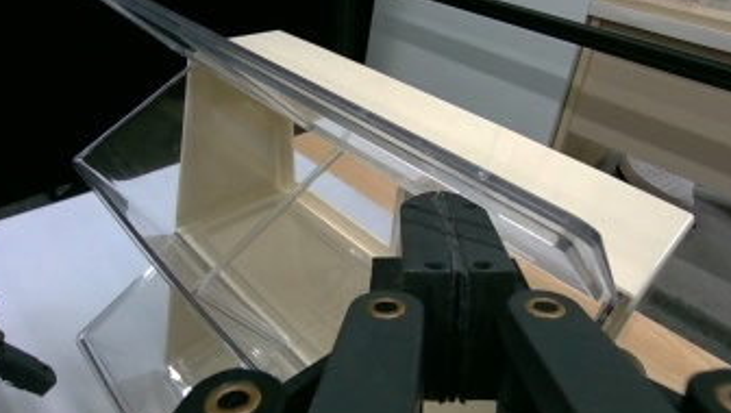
Find the depth of the spot at pixel (586, 114). (Unit: cm) about 137.2 centimetres
distance from camera to the spot at pixel (75, 285) in cm? about 46.7 centimetres
What distance separates the spot at pixel (544, 46) from the camera in cm? about 133.6 centimetres
The spot at pixel (544, 46) and the spot at pixel (149, 203): distance in cm? about 131.3 centimetres
Of the spot at pixel (149, 203) and the spot at pixel (581, 118), which lies nearer to the camera? the spot at pixel (149, 203)
From the camera, how far is the spot at pixel (521, 20) in cm? about 109.3 centimetres
